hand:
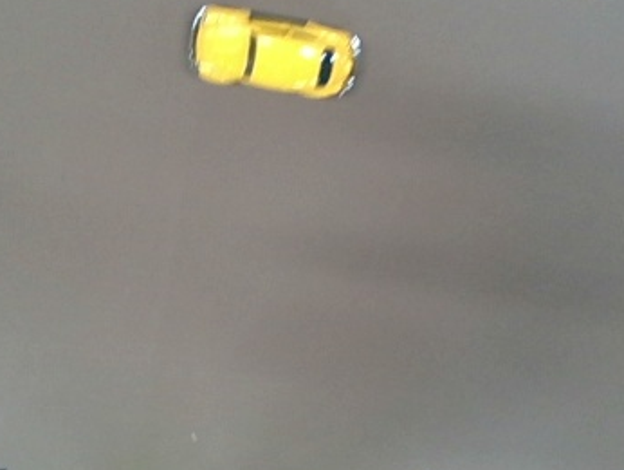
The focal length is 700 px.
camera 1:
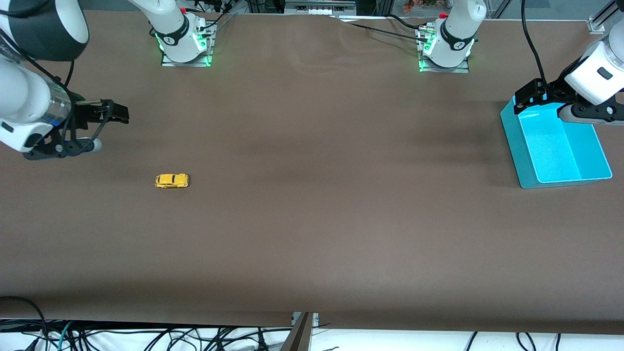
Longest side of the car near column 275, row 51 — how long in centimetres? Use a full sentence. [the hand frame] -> Based on the photo, the length of the car near column 275, row 51 is estimated at 11.1 centimeters.
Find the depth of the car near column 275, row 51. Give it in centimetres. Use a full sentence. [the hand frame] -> The estimated depth of the car near column 275, row 51 from the camera is 44.5 centimeters.
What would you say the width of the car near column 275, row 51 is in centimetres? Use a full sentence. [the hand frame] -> The car near column 275, row 51 is roughly 4.7 centimeters across.
